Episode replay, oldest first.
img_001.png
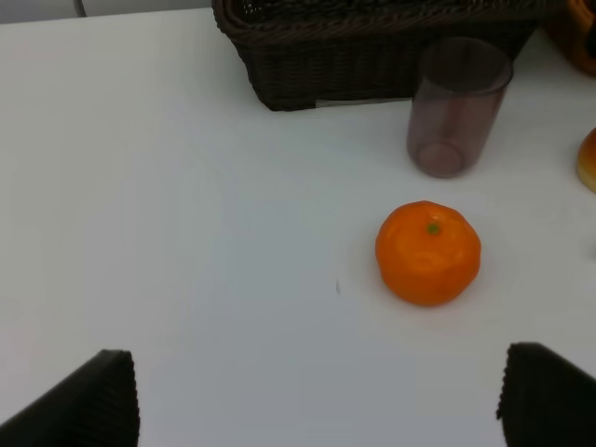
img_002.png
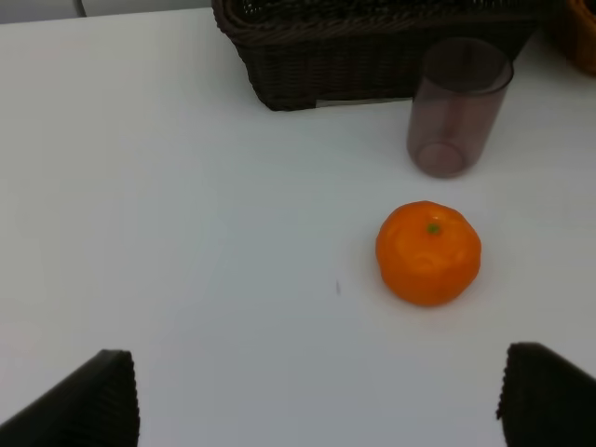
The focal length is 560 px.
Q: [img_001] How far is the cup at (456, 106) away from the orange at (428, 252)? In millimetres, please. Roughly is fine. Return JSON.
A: {"value_mm": 118}
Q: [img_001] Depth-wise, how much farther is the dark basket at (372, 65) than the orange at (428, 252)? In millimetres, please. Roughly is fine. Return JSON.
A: {"value_mm": 122}
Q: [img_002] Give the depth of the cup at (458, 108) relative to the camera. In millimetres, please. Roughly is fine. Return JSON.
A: {"value_mm": 431}
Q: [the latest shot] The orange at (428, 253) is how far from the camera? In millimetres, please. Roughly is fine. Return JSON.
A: {"value_mm": 392}
